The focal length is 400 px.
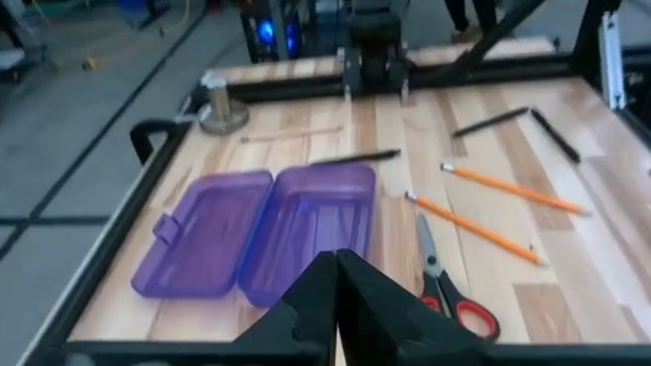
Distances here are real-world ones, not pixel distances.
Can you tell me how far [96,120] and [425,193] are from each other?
113.36 inches

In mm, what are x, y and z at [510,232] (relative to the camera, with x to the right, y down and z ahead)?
(218, 59, 481)

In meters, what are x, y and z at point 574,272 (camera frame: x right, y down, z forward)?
(0.263, 0.095, 0.430)

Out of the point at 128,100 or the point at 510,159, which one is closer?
the point at 510,159

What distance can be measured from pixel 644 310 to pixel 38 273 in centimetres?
204.0

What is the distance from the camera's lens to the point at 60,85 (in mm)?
3392

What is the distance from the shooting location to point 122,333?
16.73 inches

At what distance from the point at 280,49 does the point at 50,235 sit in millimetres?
1596

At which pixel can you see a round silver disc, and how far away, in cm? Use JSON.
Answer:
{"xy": [224, 109], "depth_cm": 73.8}

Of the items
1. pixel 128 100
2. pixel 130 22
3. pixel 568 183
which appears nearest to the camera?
pixel 568 183

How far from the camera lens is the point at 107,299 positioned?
464 mm

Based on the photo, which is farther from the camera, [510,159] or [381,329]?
[510,159]

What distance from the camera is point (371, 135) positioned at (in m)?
0.67

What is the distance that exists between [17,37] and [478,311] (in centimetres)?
497.1

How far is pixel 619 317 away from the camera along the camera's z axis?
38.6cm

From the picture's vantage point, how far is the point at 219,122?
734 mm

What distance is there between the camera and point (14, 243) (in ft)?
6.01

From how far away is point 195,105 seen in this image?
807mm
